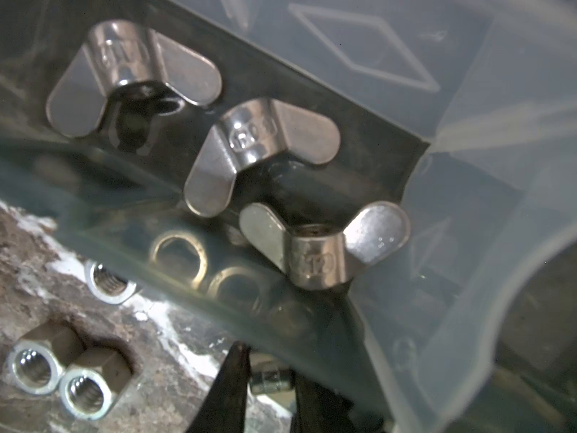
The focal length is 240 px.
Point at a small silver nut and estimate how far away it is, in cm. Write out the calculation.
Location: (42, 355)
Edges: (19, 339), (64, 372)
Size in the image = sqrt((64 - 19)^2 + (372 - 339)^2) = 56 px
True size ≈ 2.3 cm
Distance from the camera = focal length * true size / size in the image = 240 * 2.3 / 56 = 9.9 cm
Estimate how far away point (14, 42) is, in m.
0.095
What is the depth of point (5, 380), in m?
0.120
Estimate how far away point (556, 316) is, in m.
0.093
